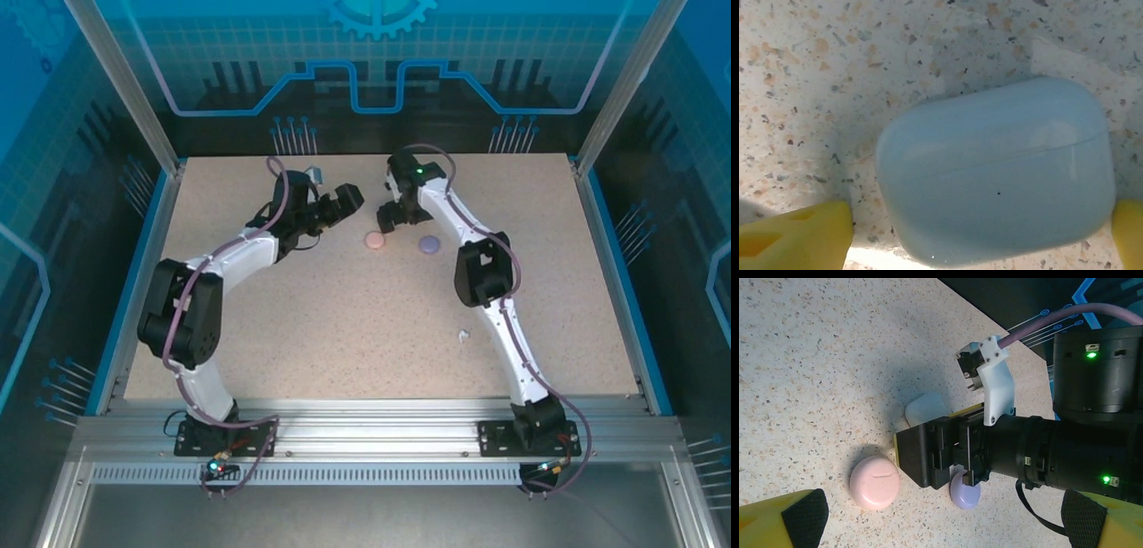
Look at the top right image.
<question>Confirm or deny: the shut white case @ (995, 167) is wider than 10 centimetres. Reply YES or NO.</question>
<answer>NO</answer>
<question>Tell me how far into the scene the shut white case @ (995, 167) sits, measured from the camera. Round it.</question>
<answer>7 centimetres</answer>
